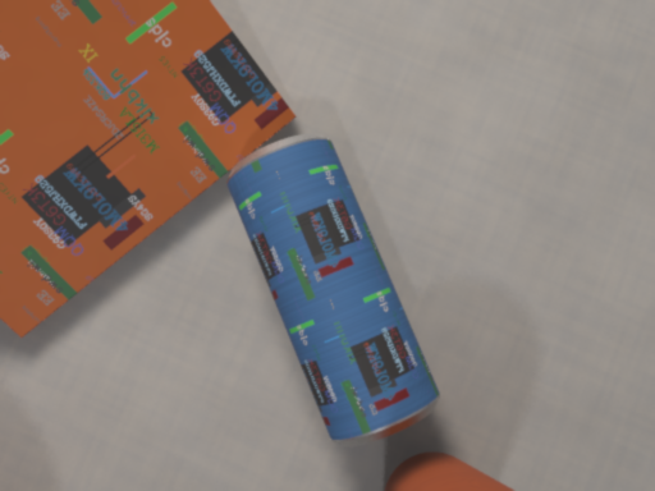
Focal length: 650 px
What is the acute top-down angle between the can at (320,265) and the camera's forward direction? Around 23°.
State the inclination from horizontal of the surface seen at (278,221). Around 24°.
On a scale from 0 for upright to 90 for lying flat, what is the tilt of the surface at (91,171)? Around 66°.
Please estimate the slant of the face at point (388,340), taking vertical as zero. Around 60°.
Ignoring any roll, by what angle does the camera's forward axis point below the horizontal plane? Around 84°.
